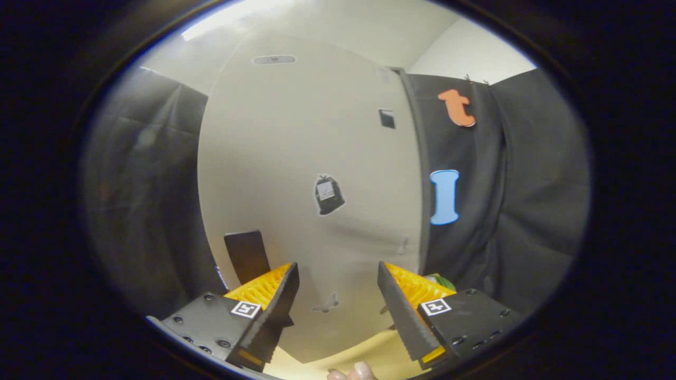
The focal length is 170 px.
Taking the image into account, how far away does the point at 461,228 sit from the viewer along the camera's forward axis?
0.763 meters

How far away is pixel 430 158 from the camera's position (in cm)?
75.8

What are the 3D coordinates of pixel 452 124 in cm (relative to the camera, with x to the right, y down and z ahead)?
(57.4, -43.0, 69.0)

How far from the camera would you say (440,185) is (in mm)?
765

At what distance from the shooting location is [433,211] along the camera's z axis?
79.6 centimetres

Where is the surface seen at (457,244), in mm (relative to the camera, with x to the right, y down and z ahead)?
(643, 303, 782)

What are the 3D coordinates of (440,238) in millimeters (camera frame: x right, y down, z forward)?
(531, 261, 808)

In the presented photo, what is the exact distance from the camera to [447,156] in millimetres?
732

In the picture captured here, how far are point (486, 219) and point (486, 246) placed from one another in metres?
0.207

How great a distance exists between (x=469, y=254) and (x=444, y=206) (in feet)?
1.315

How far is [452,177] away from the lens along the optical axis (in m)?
0.739

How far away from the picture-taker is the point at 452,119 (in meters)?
0.685

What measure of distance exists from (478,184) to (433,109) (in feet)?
1.678

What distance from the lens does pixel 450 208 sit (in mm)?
767

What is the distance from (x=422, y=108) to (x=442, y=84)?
0.897ft

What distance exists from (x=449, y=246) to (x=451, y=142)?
0.642m

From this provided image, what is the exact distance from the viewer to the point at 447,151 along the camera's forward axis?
0.728 metres

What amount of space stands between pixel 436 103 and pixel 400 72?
1.885 ft
